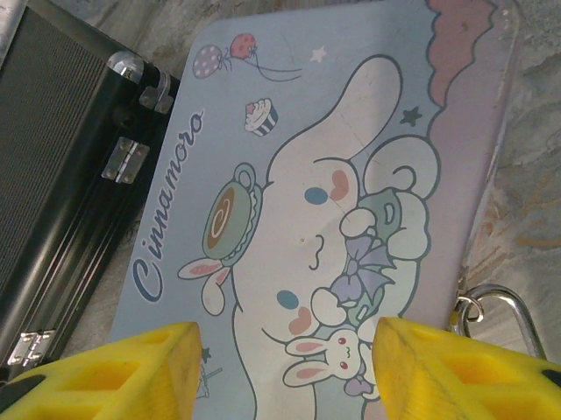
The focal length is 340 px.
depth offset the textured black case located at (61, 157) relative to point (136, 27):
-10.7 cm.
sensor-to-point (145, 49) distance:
31.4 cm.
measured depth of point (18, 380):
6.2 cm.
